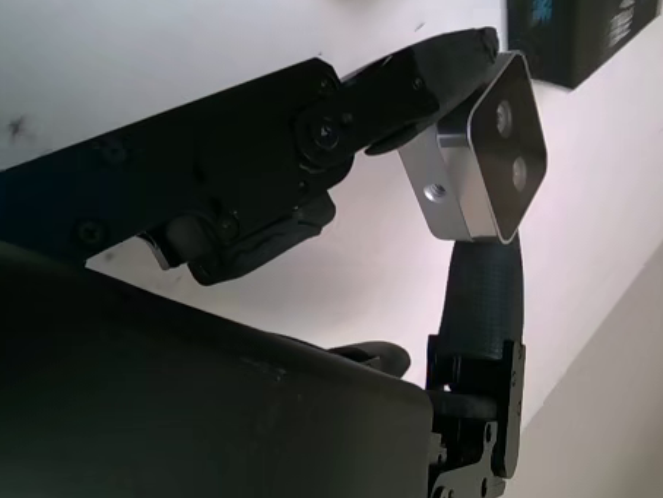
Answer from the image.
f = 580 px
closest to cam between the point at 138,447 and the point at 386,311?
point at 138,447
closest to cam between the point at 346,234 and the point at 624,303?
point at 346,234
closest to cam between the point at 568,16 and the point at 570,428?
point at 568,16
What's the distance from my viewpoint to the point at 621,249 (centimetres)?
51.5
